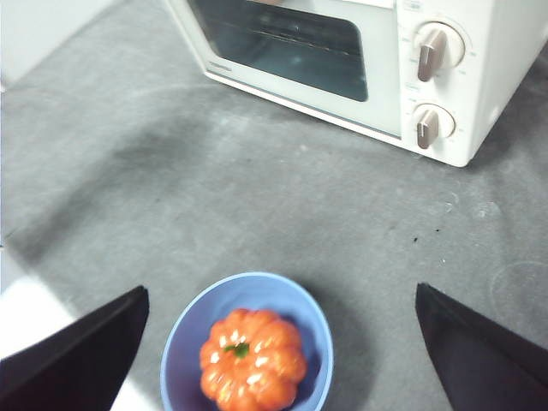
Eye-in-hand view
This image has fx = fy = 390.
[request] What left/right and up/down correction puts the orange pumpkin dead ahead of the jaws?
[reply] Left 2.2 cm; down 13.7 cm.
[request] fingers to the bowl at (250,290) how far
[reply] 22.6 cm.
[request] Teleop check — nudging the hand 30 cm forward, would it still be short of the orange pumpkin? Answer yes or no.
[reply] No.
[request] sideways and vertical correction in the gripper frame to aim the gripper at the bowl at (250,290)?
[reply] Left 2.8 cm; down 12.3 cm.
